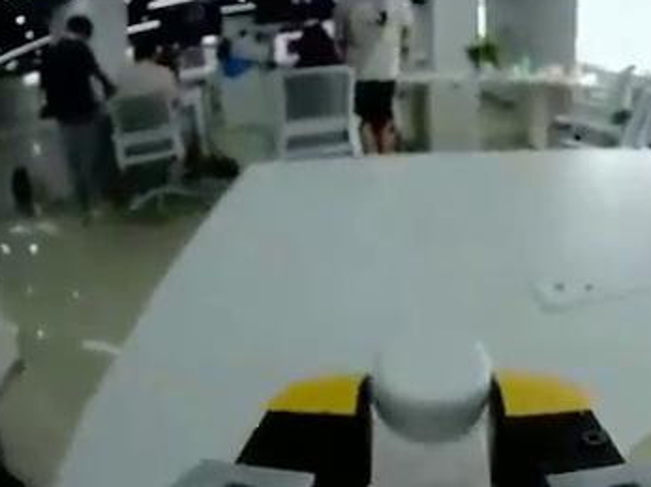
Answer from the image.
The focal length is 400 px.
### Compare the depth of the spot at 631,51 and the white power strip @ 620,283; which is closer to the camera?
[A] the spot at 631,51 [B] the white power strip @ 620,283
[B] the white power strip @ 620,283

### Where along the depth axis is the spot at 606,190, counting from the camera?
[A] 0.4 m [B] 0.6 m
[B] 0.6 m

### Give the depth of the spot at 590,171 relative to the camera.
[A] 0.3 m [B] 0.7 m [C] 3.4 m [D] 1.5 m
[B] 0.7 m

